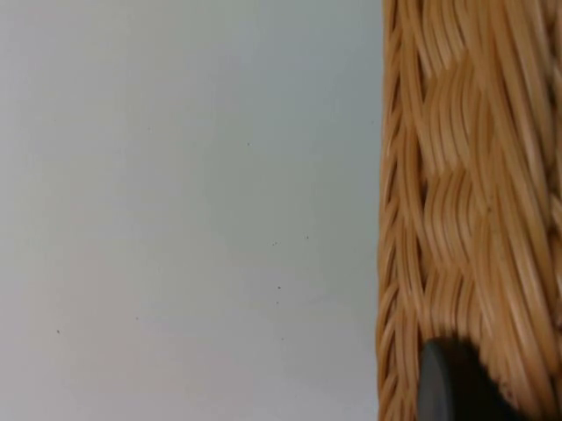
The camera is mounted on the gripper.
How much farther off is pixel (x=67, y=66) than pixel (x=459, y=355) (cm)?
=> 16.0 centimeters
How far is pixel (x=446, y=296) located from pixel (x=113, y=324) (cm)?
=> 19.6 centimeters
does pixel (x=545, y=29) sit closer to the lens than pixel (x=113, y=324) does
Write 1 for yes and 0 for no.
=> 1
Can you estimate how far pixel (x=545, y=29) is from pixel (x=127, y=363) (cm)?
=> 23.6 centimeters
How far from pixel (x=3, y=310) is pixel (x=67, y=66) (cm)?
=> 12.0 centimeters
